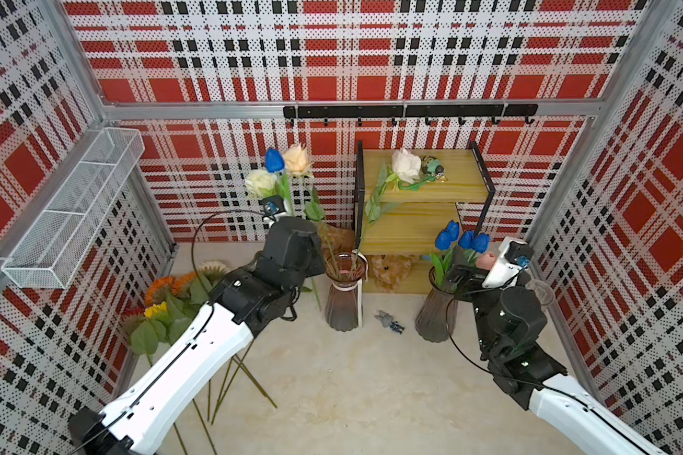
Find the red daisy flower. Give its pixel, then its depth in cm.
(130, 317), 100.8 cm
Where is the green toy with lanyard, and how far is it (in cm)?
(431, 170), 89.5 cm
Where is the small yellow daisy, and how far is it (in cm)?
(147, 313), 100.8 cm
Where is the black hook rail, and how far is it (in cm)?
(496, 111), 90.8 cm
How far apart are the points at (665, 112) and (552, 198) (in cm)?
36.0
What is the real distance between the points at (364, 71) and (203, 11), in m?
0.353
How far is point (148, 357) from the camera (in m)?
0.978
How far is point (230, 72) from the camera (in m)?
0.865
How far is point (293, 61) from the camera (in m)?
0.848
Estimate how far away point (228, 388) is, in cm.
93.4
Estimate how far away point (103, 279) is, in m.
0.947
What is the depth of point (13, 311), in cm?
67.9
